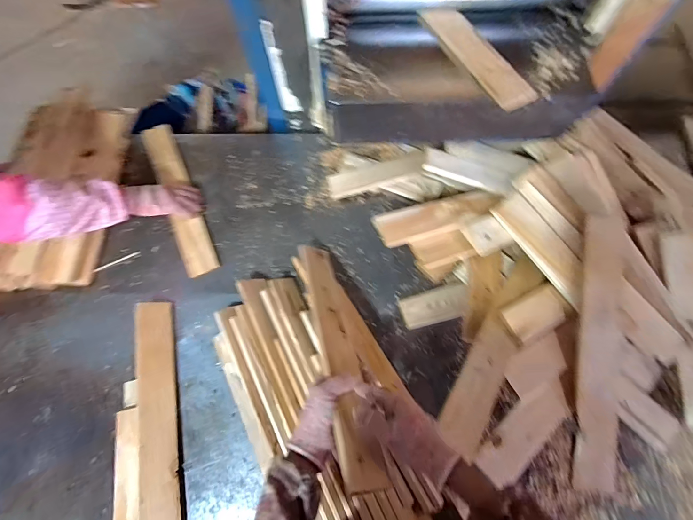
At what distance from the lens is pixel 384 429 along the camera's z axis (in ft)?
1.486

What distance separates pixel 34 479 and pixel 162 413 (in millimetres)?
285

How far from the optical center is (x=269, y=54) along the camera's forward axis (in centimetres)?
74.3

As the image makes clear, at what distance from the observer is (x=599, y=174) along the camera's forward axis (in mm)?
723

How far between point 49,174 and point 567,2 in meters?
1.262

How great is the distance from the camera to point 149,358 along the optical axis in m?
0.698

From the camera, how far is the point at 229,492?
650mm

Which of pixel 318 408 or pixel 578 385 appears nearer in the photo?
pixel 318 408

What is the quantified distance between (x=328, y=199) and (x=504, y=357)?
0.544 m

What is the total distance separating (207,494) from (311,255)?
520 millimetres

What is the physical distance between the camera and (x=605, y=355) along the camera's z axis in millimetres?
633

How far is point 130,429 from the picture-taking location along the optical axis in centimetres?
66.5

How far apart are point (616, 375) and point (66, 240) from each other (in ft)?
3.962

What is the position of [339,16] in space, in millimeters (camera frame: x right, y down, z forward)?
(-16, -545, 741)

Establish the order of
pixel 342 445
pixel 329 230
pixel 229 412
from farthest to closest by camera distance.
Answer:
pixel 329 230 > pixel 229 412 > pixel 342 445

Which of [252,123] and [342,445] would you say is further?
[252,123]

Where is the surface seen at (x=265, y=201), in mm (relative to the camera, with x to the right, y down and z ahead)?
(-217, -155, 885)

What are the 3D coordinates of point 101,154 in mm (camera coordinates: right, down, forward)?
(-667, -286, 899)

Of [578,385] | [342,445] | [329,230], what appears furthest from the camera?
[329,230]

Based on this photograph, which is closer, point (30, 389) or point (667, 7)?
point (667, 7)

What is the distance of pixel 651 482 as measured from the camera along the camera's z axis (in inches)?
24.27

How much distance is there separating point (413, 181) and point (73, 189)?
2.460 ft

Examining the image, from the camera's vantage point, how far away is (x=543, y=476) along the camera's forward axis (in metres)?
0.633
